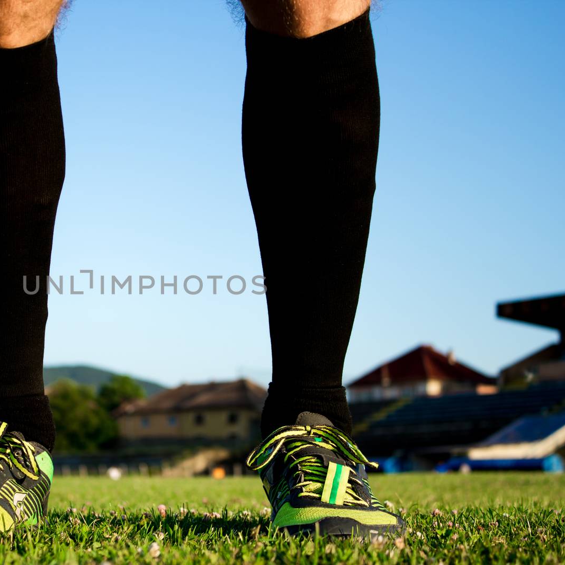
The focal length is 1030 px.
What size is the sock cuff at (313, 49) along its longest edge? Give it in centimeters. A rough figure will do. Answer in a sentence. I'd put the sock cuff at (313, 49) at 12cm.
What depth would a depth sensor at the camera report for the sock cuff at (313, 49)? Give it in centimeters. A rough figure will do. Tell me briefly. 94cm, roughly.
